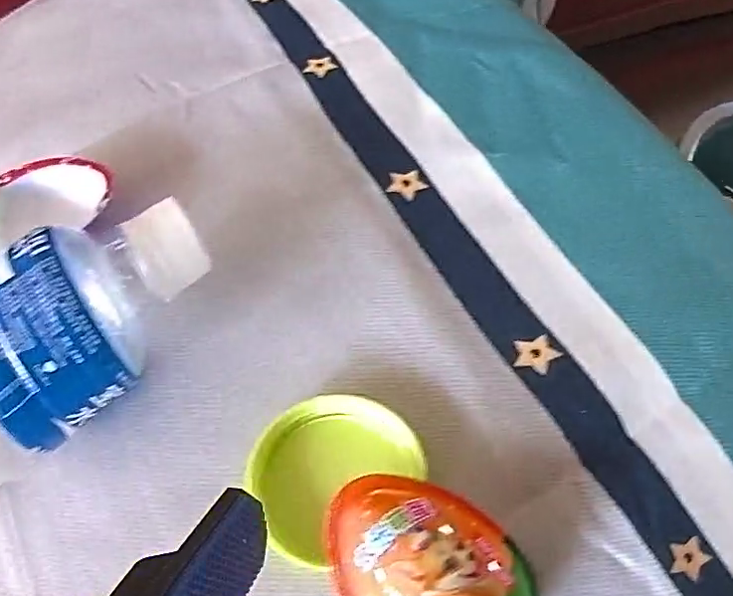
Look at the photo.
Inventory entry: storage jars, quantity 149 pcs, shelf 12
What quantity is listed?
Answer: 149 pcs
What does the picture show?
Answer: A bottle with a blue label, a lime-green round lid and an orange egg-shaped item lie on a pale cloth with a dark star-patterned stripe.
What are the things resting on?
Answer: A cloth-covered surface
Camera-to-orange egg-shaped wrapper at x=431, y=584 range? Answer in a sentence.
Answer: The camera is 14.8 centimetres from the orange egg-shaped wrapper at x=431, y=584.
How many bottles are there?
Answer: There is one bottle.
